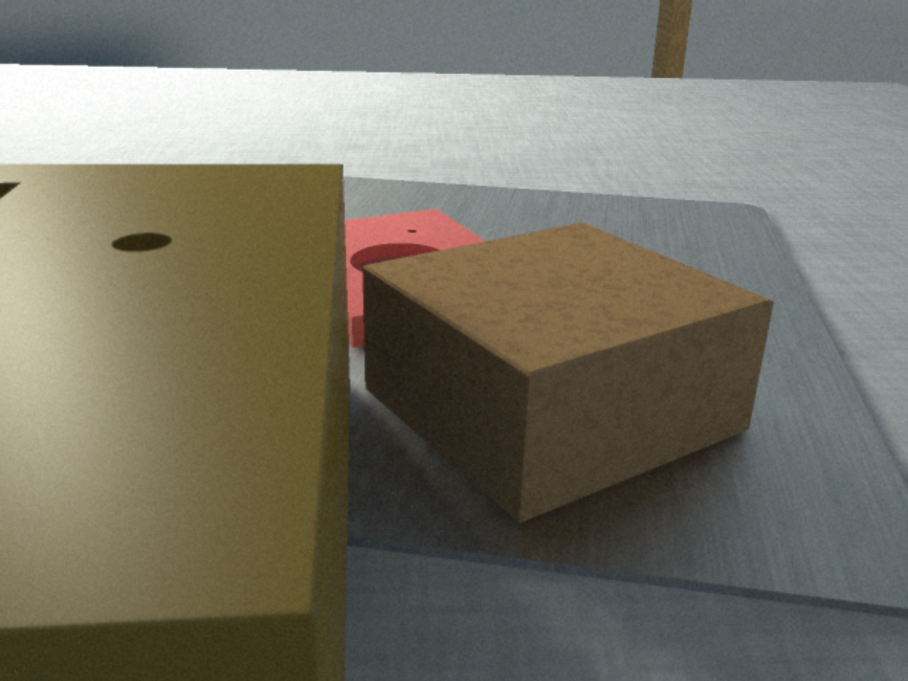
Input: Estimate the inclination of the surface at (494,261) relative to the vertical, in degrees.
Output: approximately 90 deg
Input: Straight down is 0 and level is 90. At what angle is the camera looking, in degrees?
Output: approximately 64 deg
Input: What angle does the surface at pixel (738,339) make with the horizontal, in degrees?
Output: approximately 90 deg
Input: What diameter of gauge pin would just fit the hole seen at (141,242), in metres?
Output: approximately 0.013 m
